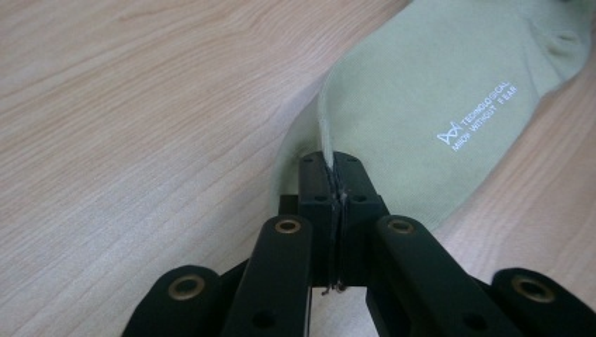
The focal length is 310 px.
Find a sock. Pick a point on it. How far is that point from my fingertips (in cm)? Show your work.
Where the fingertips would meet: pixel (324, 189), depth: about 11.4 cm
Sock: pixel (423, 106), depth: about 14.5 cm
Ahead = object depth - fingertip depth = 14.5 - 11.4 = 3.1 cm
Right of the fingertips: about 5.0 cm
Down from the fingertips: about -3.7 cm
Total distance = sqrt(ahead^2 + right^2 + down^2) = sqrt(3.1^2 + 5.0^2 + (-3.7)^2) = 6.9 cm
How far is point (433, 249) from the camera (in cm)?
6.6
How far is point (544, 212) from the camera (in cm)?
14.5
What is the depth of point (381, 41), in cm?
14.9
